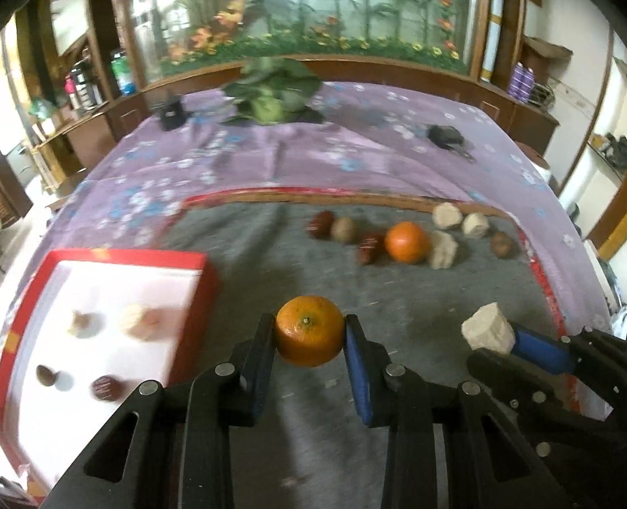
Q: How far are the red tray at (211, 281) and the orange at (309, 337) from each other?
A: My estimate is 4.1 inches.
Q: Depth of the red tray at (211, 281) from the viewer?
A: Depth: 6.9 inches.
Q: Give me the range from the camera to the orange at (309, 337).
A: Depth: 4.0 inches.
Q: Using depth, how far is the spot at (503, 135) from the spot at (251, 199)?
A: Somewhere around 20.9 inches.
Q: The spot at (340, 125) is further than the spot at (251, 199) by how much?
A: It's 5.1 inches deeper.
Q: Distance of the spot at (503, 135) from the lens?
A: Approximately 15.4 inches.
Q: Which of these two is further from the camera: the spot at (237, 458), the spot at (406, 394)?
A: My answer is the spot at (237, 458).
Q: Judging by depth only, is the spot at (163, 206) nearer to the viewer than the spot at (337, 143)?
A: yes
